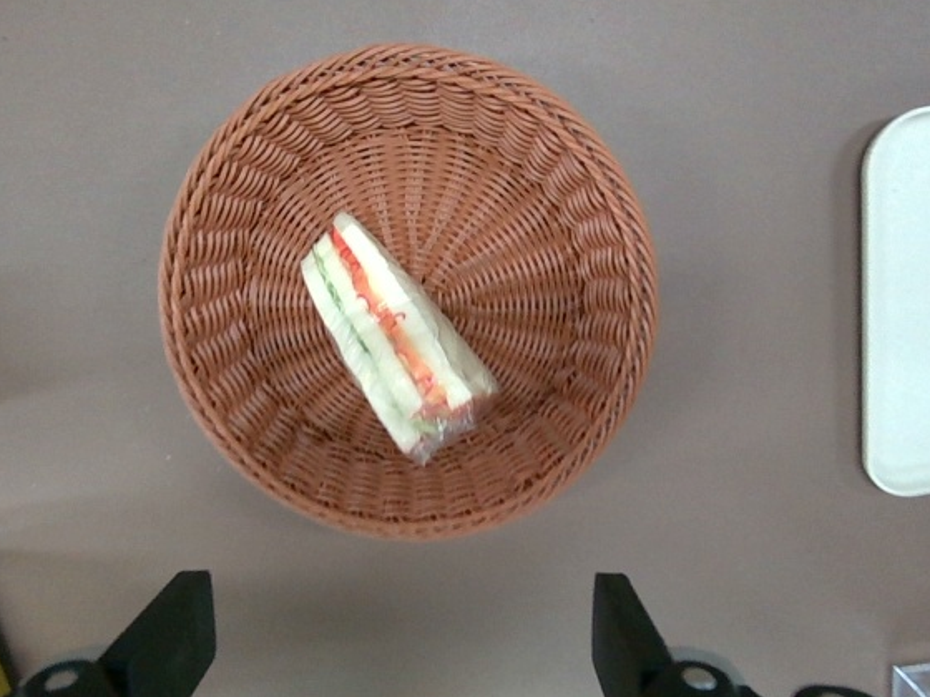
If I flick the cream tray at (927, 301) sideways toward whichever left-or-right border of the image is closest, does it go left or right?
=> Right.
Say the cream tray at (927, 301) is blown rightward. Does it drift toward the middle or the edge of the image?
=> The edge.
